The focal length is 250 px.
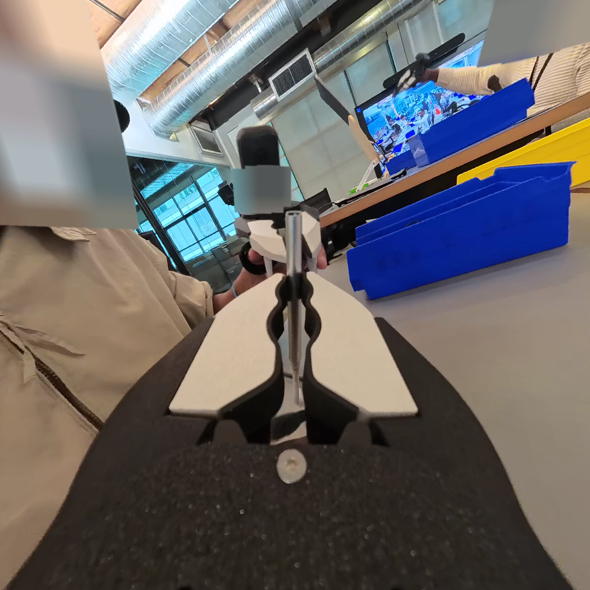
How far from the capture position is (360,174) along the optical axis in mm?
4635

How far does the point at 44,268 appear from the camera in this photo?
0.855 feet

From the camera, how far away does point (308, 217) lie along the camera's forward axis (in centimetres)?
26.0

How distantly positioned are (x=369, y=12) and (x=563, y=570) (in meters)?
5.149

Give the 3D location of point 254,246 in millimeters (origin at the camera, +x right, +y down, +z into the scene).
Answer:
(-38, -46, 236)

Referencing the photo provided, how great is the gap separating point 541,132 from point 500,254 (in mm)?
561

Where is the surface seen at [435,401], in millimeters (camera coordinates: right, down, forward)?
(37, 28, 65)

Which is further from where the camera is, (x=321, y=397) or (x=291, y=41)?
(x=291, y=41)

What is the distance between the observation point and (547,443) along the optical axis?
0.151 metres

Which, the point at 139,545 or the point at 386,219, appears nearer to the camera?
the point at 139,545

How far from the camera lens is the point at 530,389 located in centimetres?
18.4

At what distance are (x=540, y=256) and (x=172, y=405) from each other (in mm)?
455

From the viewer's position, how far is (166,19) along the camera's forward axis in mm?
2107

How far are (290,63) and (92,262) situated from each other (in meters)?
4.702

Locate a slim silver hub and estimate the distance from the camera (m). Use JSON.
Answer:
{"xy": [293, 245], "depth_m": 0.120}

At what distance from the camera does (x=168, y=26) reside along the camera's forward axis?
7.065 feet

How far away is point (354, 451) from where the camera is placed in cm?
5.1

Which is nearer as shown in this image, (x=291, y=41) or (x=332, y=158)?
(x=291, y=41)
